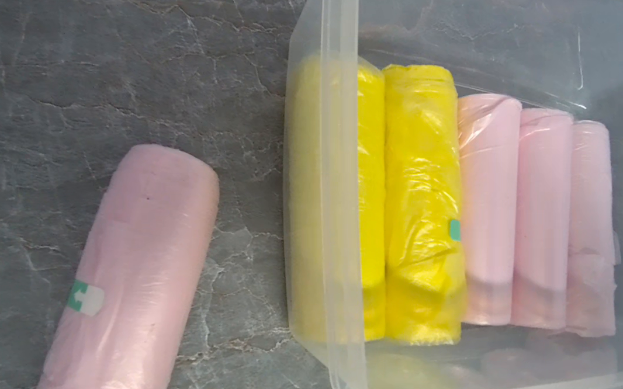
0.09 metres: is pixel (262,207) farther than that from the camera? Write 1 for yes and 0 for no. 1
What is the distance between the camera and pixel (301,374) in m? Number only. 0.22
How far is pixel (118,357) from me, looking through this camera in m? Number only. 0.14
How far is it from pixel (341,132) over to pixel (118,357) in m? Number only. 0.11
Depth-wise, which is further back, pixel (158,80) or pixel (341,132)? pixel (158,80)
How far is pixel (262,207) away from pixel (211,116) in m? Number only. 0.05
i need the depth for pixel (95,120)
(in m) Number only. 0.20
Depth of pixel (211,116) from the viewer in m? Number only. 0.22
